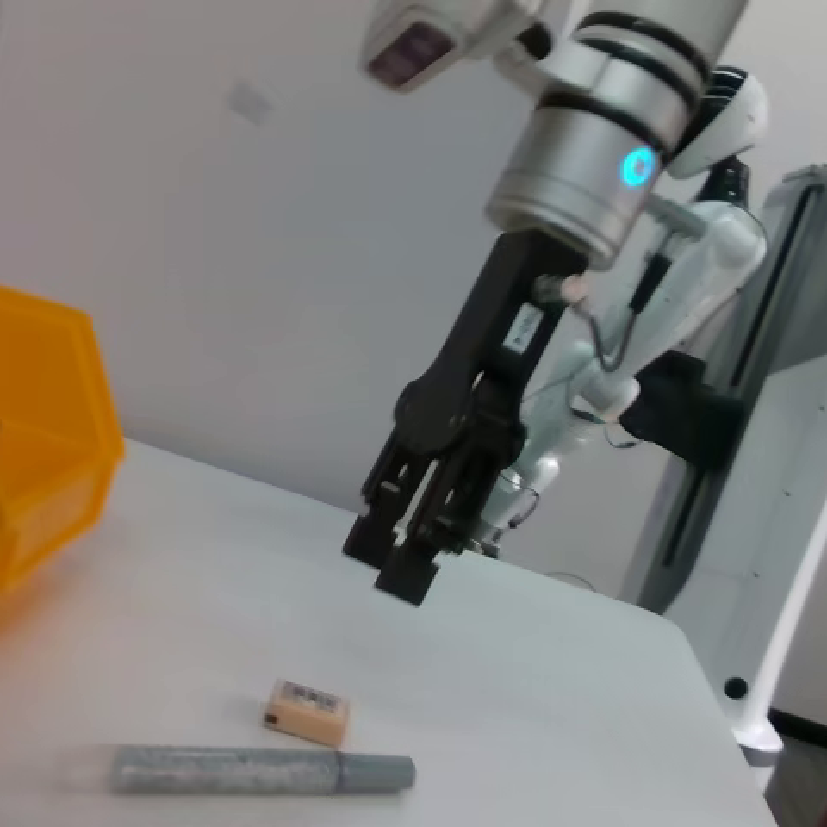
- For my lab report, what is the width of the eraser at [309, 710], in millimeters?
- approximately 20mm
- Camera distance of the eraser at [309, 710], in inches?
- approximately 16.1in
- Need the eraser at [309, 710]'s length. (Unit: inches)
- approximately 1.3in
